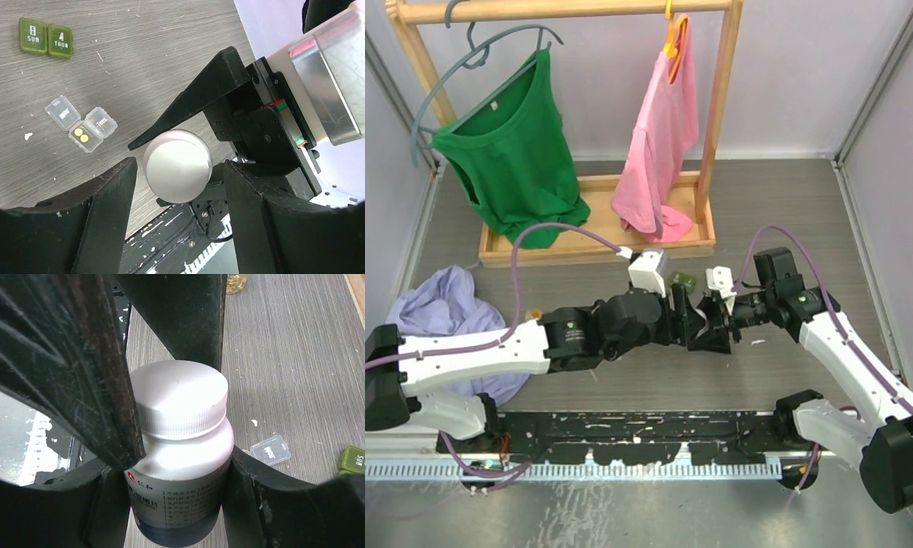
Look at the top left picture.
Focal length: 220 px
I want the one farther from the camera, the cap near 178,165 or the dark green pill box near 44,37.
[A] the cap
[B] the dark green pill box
[B] the dark green pill box

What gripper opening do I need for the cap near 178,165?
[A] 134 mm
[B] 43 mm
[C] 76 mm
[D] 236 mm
[B] 43 mm

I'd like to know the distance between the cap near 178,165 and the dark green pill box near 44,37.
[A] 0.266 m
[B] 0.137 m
[A] 0.266 m

